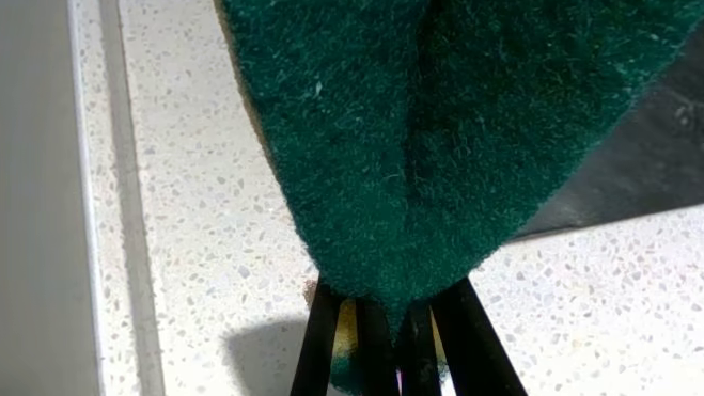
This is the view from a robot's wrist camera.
The camera sees the surface at (192,390) at a depth of 30.5cm.
Judging by eye, the surface at (94,211) is 29.7cm from the camera.
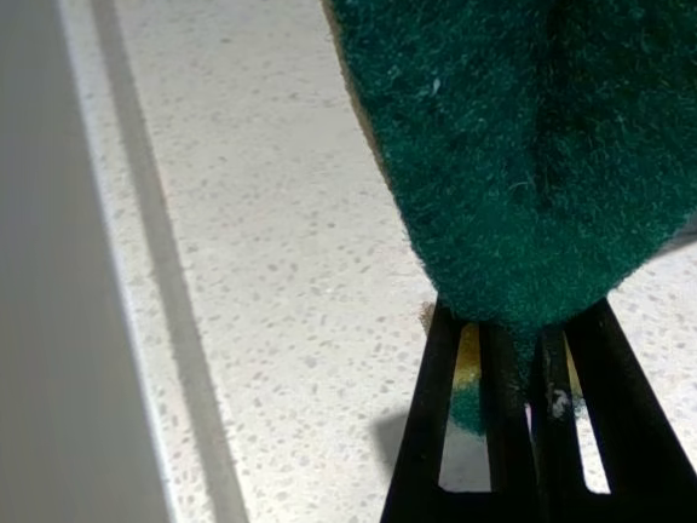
The camera sees the surface at (174,217) at a depth of 40.0cm.
Judging by eye, the surface at (217,157) is 41.2cm from the camera.
